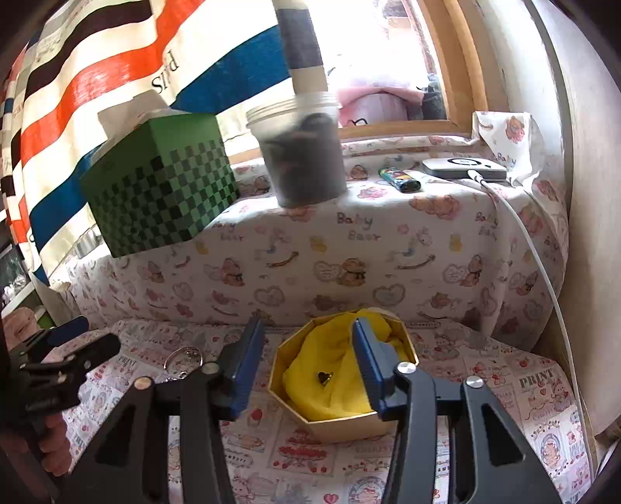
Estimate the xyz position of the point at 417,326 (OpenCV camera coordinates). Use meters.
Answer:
(0.124, 0.074, 0.244)

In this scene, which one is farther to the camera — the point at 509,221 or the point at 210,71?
the point at 210,71

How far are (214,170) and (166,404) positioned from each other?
0.267 m

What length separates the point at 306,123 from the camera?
18.3 cm

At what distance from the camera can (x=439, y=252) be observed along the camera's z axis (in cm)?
19.9

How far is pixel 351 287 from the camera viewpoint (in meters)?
0.246

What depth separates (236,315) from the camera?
30.0cm

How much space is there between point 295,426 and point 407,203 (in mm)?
217

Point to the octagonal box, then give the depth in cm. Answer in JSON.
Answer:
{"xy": [342, 424], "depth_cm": 13.2}

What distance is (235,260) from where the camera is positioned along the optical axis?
0.250 m

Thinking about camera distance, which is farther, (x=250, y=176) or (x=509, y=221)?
(x=250, y=176)

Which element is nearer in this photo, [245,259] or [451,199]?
[451,199]

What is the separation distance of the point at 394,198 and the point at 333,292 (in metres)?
0.117

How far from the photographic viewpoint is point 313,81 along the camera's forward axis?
6.93 inches

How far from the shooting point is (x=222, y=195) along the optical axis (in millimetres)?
280

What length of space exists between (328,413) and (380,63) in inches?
18.08

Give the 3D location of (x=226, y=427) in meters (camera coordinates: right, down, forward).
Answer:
(-0.078, 0.156, 0.174)

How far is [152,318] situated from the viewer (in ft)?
1.141
